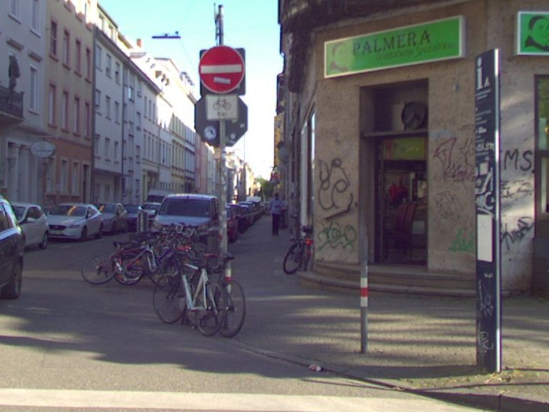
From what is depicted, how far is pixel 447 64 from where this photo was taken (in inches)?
439

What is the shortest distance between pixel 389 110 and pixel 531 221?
2961 mm

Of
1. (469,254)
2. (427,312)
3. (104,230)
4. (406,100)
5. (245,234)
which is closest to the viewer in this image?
(427,312)

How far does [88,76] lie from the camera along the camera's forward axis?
42.2m

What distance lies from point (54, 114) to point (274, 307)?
2774cm

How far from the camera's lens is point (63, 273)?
16.3m

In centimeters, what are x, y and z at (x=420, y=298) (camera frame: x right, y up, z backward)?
(204, -127, -1074)

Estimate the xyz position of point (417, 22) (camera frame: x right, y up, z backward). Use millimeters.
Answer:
(2178, 2778, -11613)

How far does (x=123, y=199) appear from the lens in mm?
51675

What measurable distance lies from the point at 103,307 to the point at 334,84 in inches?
210

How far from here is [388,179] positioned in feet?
43.9

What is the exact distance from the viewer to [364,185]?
486 inches

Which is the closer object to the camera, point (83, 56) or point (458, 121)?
point (458, 121)

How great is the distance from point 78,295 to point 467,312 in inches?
261

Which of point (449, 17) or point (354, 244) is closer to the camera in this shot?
point (449, 17)

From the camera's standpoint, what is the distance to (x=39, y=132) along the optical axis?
104ft

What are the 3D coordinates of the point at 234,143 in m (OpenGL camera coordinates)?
(-0.66, 0.95, -11.50)

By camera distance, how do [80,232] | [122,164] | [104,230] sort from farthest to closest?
1. [122,164]
2. [104,230]
3. [80,232]

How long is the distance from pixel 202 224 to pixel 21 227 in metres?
9.46

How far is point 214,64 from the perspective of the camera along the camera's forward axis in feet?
30.2

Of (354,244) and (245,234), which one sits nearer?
(354,244)

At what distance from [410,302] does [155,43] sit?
2563 centimetres

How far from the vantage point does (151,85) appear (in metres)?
60.3
